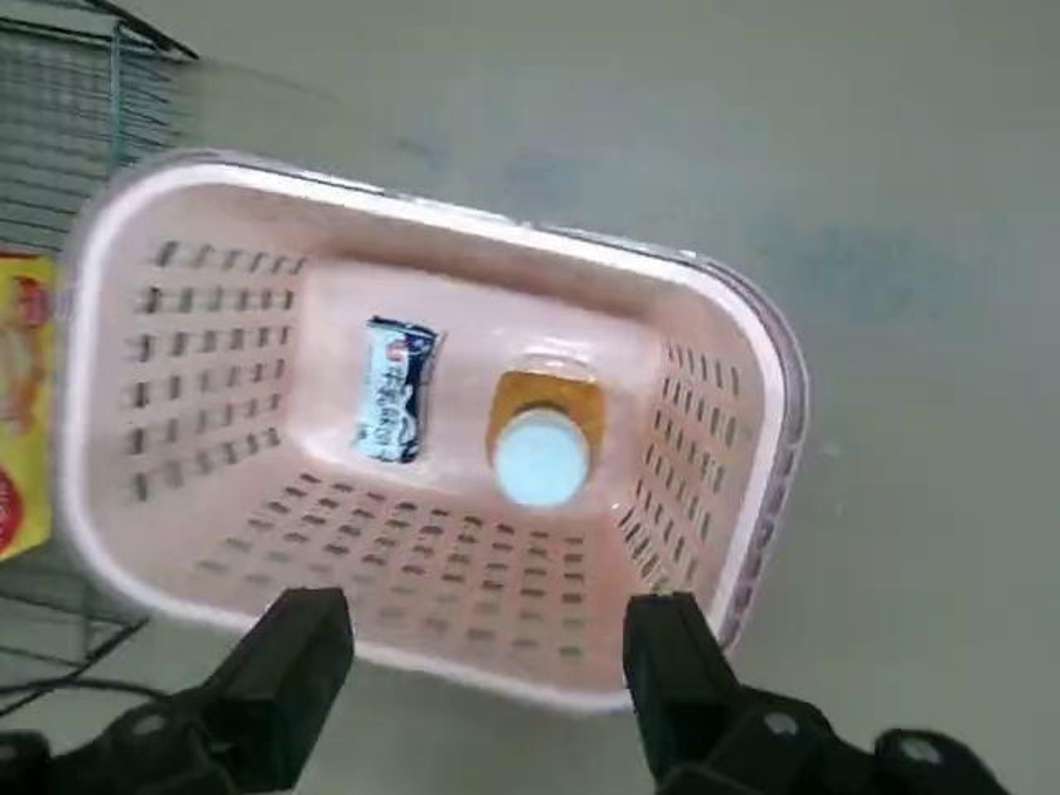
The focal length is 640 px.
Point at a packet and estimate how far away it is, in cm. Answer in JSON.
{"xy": [398, 390], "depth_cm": 40.1}
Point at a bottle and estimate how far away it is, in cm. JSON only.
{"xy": [540, 443], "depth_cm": 26.1}
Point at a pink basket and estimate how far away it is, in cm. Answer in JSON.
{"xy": [780, 383], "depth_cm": 24.3}
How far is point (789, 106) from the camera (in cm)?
38.7
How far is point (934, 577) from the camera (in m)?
0.434
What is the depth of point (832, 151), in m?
0.390
